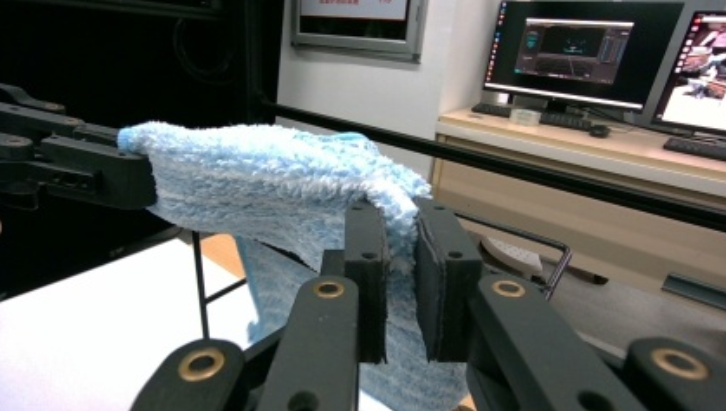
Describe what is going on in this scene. Black robotic grippers are holding up a fluffy light blue piece of fabric above a white surface. Behind it is a room with a desk along the wall, and computer monitors and keyboards sit on the desk.
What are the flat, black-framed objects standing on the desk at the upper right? They are computer monitors.
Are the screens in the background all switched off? No, they are lit.
For this image, determine the depth of the cloth located at x=281, y=193. Report lengths in millimetres. Reply in plain English. The cloth located at x=281, y=193 appears at a camera distance of 131mm.
